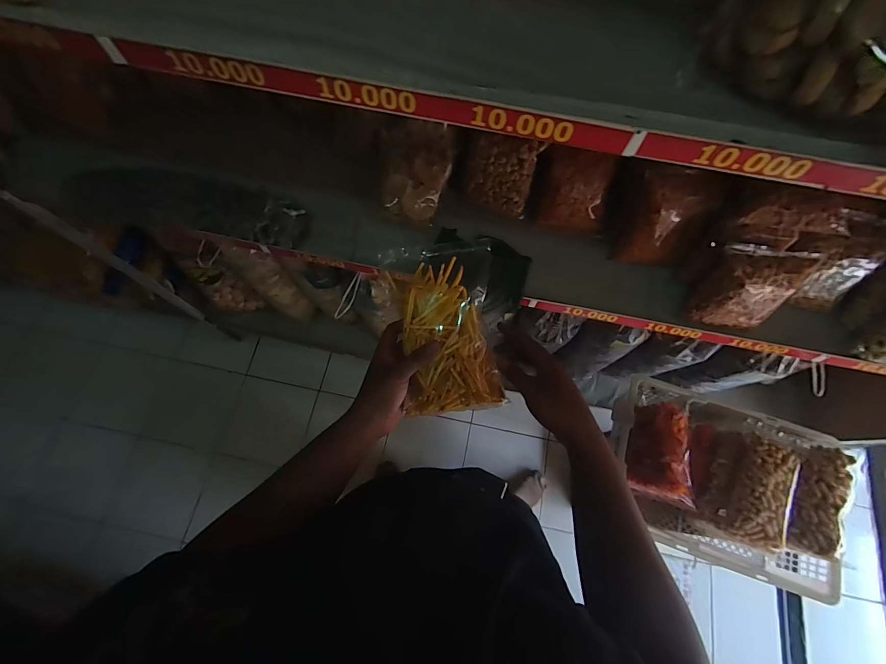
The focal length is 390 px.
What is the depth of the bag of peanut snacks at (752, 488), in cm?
86.6
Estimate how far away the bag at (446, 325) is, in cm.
50.6
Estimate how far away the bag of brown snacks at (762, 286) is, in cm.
59.0
